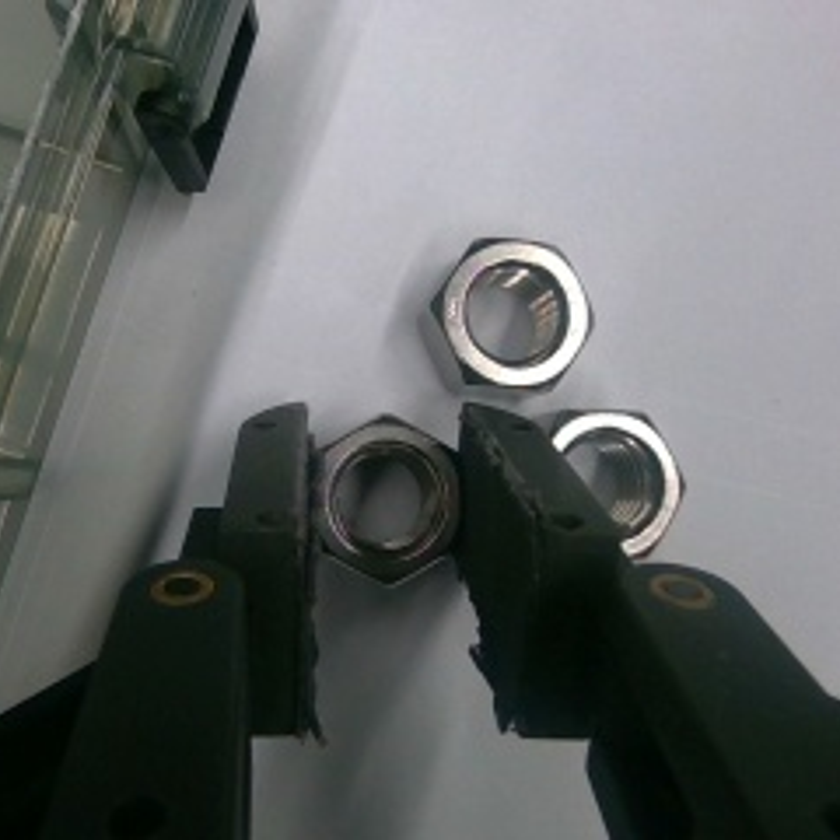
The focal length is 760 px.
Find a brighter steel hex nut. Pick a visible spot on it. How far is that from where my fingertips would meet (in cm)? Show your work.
Where the fingertips would meet: pixel (387, 463), depth: about 11.2 cm
Brighter steel hex nut: pixel (376, 565), depth: about 9.3 cm
Forward = object depth - fingertip depth = 9.3 - 11.2 = -1.9 cm
Right of the fingertips: about -0.3 cm
Down from the fingertips: about 1.1 cm
Total distance = sqrt(forward^2 + right^2 + down^2) = sqrt((-1.9)^2 + (-0.3)^2 + 1.1^2) = 2.2 cm
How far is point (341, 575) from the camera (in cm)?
10.9
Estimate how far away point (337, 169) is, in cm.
11.4
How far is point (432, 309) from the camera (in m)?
0.103
